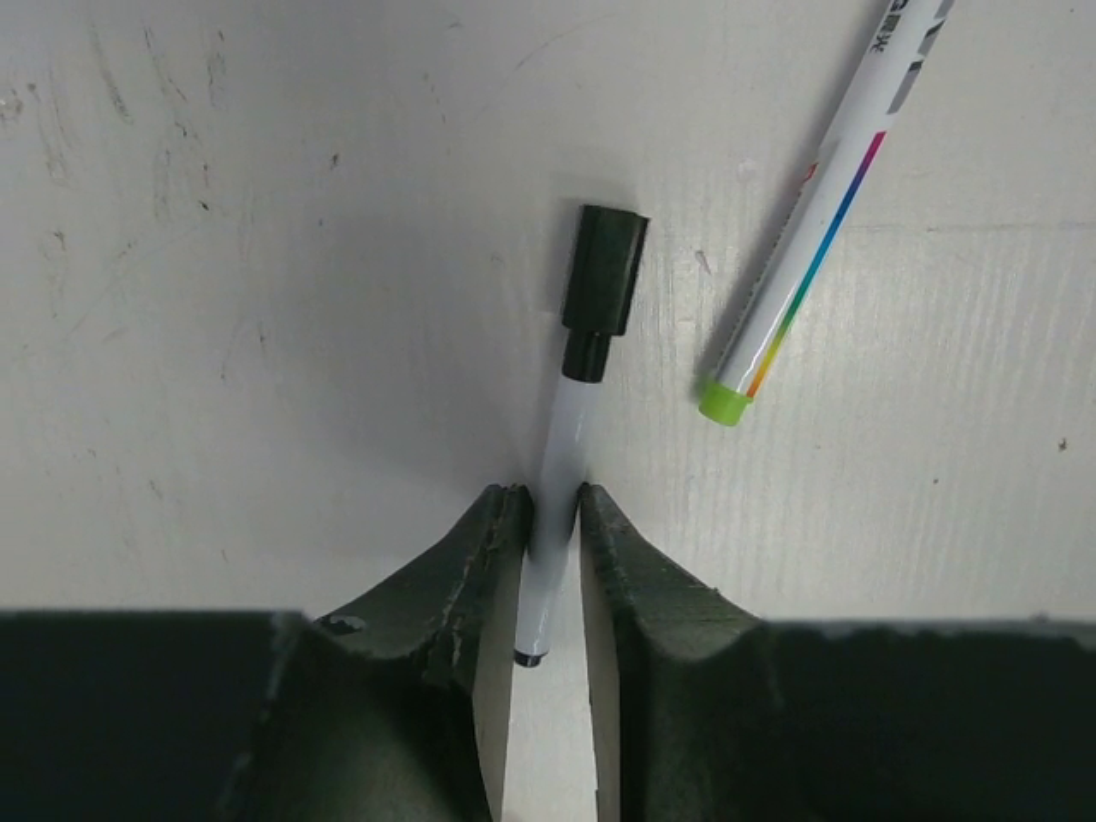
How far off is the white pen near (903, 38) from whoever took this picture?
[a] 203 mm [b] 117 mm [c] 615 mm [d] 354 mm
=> b
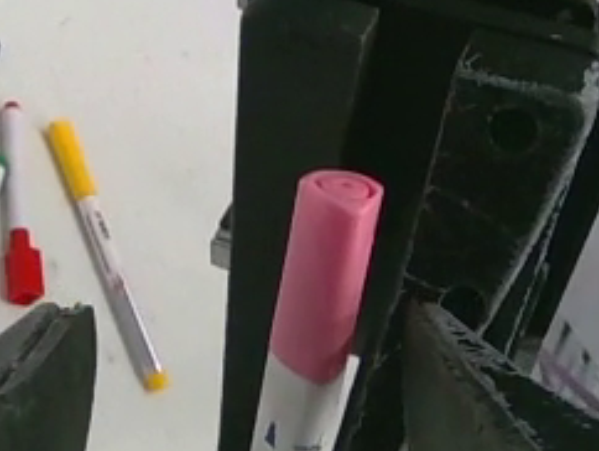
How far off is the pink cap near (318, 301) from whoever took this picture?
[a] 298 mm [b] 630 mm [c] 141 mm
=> c
